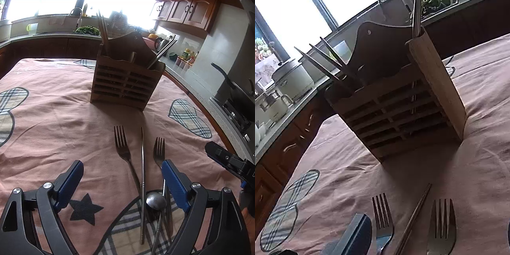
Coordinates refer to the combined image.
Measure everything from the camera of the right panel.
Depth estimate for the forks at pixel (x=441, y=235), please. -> 19.5 cm
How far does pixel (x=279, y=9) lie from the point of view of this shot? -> 218.5 cm
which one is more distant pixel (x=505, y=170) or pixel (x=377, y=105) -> pixel (x=377, y=105)
